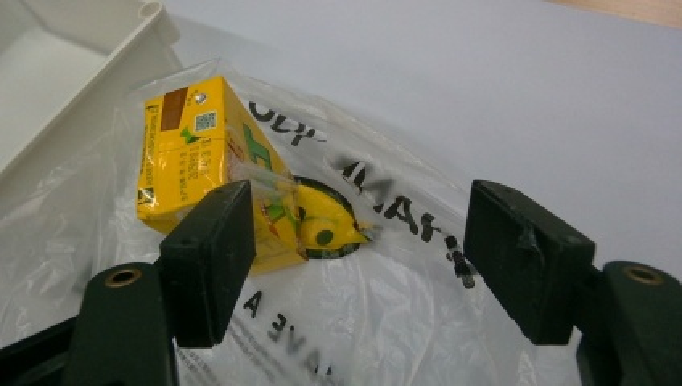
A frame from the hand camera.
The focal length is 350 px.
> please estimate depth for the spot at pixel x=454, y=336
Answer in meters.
0.187
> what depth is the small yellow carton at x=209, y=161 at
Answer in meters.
0.138
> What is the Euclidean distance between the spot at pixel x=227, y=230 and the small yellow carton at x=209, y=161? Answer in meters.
0.068
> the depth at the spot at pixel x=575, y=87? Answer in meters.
0.241
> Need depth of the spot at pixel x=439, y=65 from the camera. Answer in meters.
0.274
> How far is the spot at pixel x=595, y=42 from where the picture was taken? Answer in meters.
0.253
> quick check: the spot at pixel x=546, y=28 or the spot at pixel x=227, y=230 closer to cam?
spot at pixel x=227, y=230
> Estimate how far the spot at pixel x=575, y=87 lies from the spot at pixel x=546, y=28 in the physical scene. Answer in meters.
0.061
